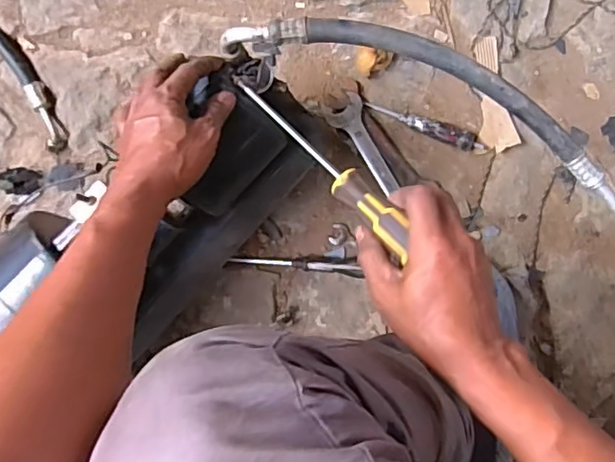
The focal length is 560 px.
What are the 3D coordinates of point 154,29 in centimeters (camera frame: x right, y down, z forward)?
(-21.5, -29.5, 83.1)

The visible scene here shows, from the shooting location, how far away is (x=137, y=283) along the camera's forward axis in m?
0.41

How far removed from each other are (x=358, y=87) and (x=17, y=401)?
58.6 cm

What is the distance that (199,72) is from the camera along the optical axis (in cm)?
50.3

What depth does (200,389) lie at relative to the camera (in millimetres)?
281

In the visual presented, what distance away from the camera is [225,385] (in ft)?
0.93

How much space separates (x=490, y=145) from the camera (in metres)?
0.76

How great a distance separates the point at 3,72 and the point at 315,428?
784 millimetres

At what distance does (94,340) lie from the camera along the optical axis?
357mm

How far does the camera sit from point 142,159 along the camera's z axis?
445 millimetres

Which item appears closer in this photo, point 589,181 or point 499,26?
point 589,181

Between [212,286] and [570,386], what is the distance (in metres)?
0.50

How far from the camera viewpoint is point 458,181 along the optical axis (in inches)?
30.40

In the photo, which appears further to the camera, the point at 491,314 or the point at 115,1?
the point at 115,1

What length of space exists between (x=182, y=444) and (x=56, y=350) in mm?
109

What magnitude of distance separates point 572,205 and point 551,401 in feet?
1.53

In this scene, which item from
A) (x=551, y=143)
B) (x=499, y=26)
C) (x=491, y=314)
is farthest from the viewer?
(x=499, y=26)

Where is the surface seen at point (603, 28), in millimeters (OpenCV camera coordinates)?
(424, -289, 716)

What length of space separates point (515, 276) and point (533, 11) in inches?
15.01

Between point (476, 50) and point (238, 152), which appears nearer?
point (238, 152)

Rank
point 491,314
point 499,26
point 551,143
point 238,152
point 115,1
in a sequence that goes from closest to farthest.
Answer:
point 491,314, point 551,143, point 238,152, point 499,26, point 115,1

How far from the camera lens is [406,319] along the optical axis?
38.5 centimetres

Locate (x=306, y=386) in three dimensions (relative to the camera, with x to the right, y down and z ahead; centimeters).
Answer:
(0.2, 7.5, 29.5)
